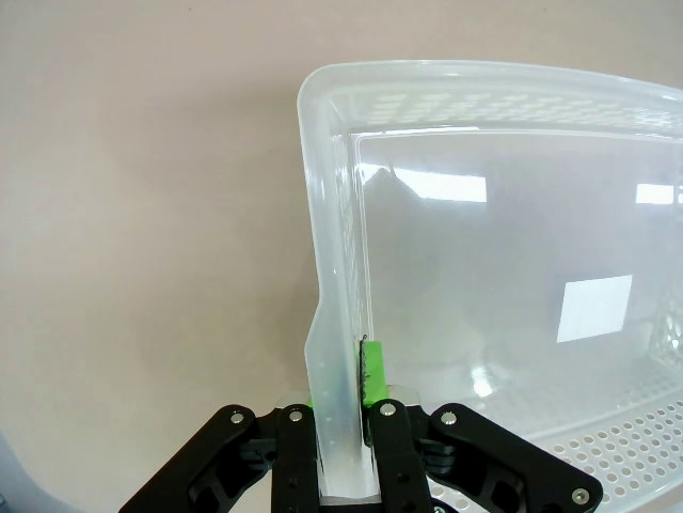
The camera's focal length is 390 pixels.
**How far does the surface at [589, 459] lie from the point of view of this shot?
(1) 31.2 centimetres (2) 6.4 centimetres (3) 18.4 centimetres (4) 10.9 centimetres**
3

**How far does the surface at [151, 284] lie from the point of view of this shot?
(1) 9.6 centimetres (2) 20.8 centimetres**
2

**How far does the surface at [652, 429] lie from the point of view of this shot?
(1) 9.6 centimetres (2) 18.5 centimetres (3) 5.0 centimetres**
2

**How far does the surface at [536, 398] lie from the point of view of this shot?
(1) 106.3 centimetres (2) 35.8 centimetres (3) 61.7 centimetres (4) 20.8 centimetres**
4

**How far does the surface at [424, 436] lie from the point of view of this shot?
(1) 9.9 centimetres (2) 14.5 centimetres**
1

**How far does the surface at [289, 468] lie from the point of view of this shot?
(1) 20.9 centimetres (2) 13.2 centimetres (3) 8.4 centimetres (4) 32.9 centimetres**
3

